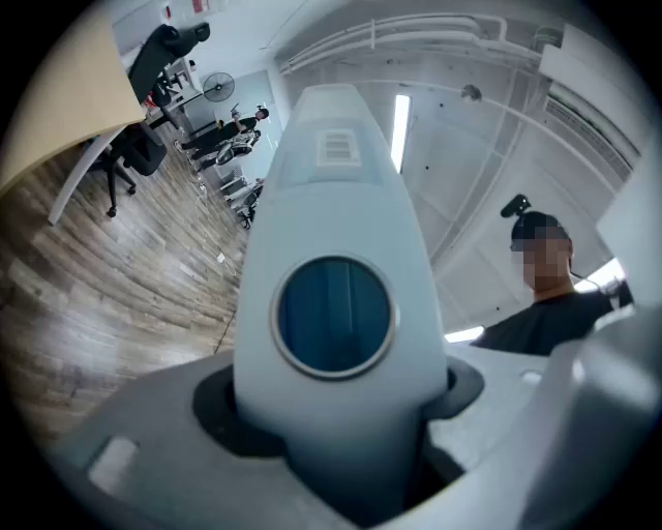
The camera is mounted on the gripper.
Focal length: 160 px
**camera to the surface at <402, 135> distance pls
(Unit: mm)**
1701 millimetres, roughly.

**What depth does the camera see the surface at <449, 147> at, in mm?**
I'd estimate 1831 millimetres.

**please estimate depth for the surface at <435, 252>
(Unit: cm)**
302.9 centimetres, roughly.

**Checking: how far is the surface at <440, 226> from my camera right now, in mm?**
Estimated at 2713 millimetres.

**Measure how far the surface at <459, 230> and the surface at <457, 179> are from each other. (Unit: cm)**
Close to 88.8 centimetres.

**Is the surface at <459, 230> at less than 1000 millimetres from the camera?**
No.

